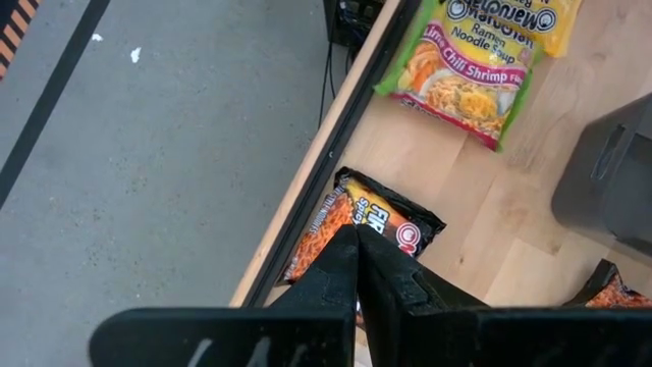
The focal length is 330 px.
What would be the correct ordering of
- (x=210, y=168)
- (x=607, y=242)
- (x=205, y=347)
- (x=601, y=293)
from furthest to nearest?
(x=210, y=168) → (x=607, y=242) → (x=601, y=293) → (x=205, y=347)

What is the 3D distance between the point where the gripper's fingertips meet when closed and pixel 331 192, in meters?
0.232

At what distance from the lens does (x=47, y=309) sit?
4.046 feet

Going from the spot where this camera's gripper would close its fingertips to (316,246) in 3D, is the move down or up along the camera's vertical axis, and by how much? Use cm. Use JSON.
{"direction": "down", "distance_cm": 4.0}

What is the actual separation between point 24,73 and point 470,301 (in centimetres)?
178.1

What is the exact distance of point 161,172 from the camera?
4.045 ft

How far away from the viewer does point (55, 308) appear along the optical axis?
4.043 ft

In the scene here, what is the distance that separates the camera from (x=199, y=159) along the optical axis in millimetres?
1227

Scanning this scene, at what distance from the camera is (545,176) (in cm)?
35.3

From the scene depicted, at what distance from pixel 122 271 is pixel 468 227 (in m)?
1.295

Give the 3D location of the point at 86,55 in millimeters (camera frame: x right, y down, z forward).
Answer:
(-943, -511, 1270)

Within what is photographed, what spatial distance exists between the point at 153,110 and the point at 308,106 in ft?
1.942

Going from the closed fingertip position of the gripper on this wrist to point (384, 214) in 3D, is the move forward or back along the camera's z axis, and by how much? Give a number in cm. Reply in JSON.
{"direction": "forward", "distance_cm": 21.7}

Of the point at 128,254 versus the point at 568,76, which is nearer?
the point at 568,76

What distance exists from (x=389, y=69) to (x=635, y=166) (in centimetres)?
28.2

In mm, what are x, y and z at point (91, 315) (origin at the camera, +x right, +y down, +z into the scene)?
(-890, 482, 1223)

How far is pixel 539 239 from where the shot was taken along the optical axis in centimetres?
35.1

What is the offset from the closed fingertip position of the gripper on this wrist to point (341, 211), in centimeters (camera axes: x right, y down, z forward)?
(0.3, 0.5, 21.9)

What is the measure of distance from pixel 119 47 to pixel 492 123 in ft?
4.698

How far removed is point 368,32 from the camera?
1000mm

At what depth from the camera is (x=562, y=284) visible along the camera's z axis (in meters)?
0.347

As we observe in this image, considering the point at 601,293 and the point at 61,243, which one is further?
the point at 61,243

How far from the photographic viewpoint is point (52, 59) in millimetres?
1276

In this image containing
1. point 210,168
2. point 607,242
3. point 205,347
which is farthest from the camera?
point 210,168

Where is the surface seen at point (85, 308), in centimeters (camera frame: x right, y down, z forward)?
(-91.4, 45.6, 122.6)

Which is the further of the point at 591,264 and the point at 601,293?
the point at 591,264

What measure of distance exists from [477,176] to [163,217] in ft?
3.842
